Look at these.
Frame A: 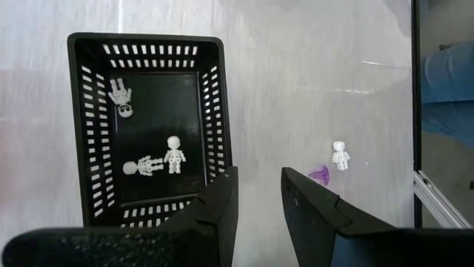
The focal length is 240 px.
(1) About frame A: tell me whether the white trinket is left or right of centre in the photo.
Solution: right
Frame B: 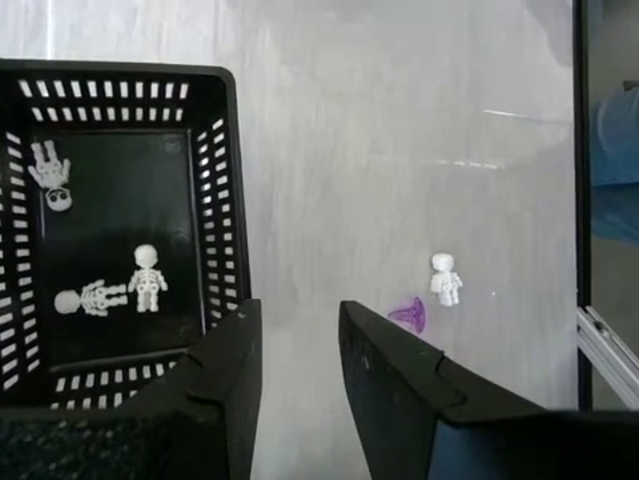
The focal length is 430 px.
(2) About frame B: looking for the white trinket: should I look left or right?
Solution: right
